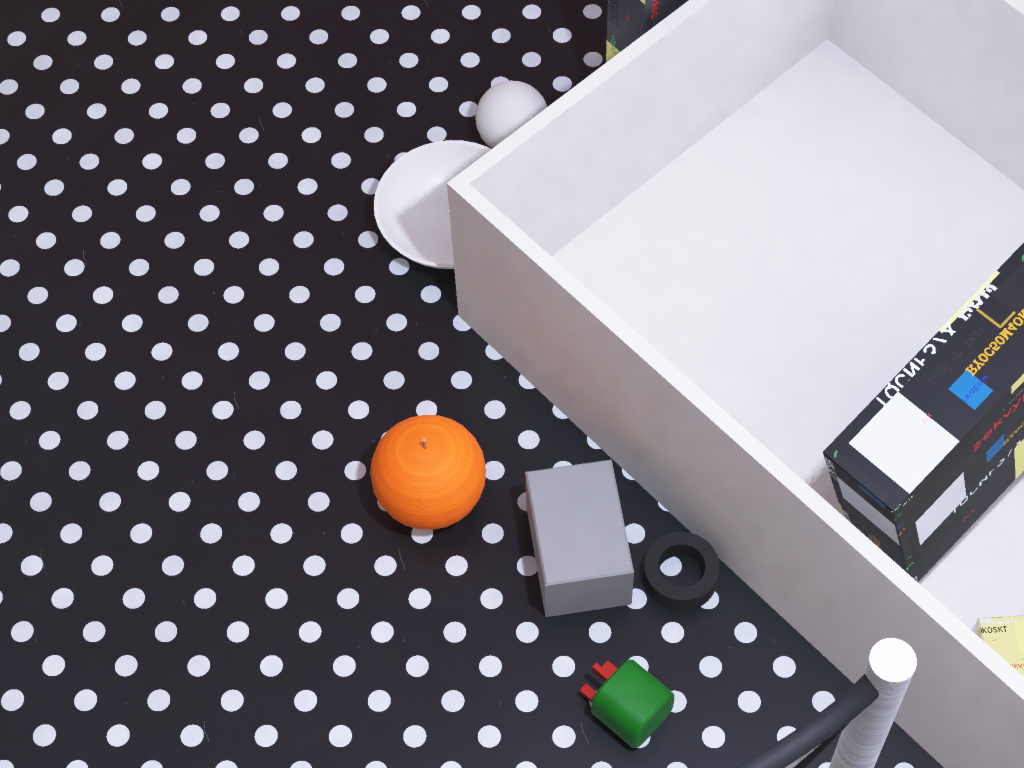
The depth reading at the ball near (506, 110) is 1.50 meters.
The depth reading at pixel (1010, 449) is 1.27 meters.
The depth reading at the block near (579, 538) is 1.32 meters.
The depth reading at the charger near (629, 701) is 1.28 meters.
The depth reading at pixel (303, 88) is 1.58 meters.
